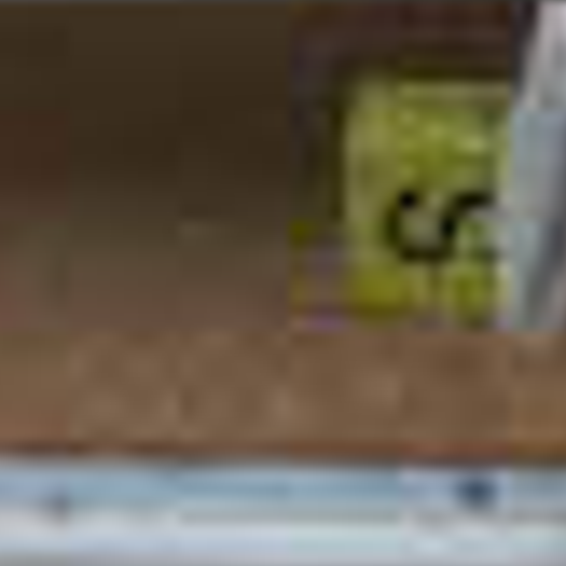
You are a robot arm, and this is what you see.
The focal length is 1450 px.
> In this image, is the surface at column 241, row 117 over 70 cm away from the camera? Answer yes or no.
No
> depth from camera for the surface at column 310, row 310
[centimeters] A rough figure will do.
Somewhere near 27 cm.
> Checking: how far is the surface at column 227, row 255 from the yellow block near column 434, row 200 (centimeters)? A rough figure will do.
Around 5 cm.
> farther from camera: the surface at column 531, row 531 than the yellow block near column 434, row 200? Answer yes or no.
No
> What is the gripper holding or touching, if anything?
It is unclear whether the gripper is touching anything, though a pale finger-like part overlaps the block in view.
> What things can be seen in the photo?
A yellow block with a black marking, a brown speckled surface, a pale strip along the bottom and a whitish part at the right edge.
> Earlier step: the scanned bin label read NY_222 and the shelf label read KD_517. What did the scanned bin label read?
The scanned bin label read NY_222.
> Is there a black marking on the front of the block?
Yes, there is.
